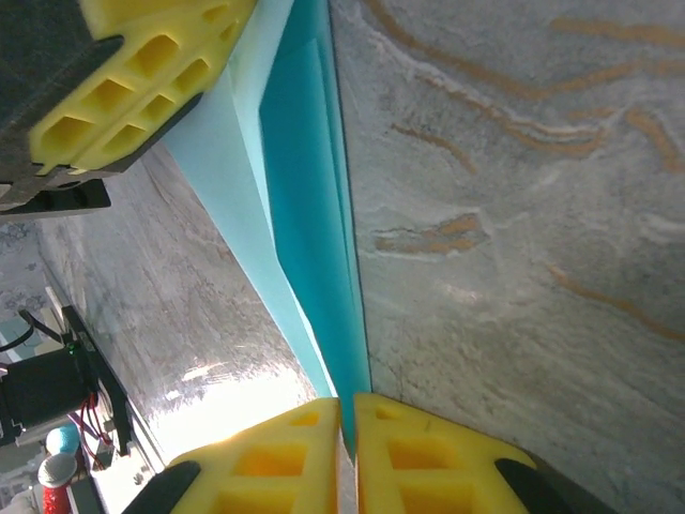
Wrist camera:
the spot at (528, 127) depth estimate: 5.6 centimetres
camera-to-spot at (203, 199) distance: 13.8 centimetres
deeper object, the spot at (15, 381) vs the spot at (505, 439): the spot at (15, 381)
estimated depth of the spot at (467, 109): 6.3 centimetres
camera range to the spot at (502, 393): 6.8 centimetres
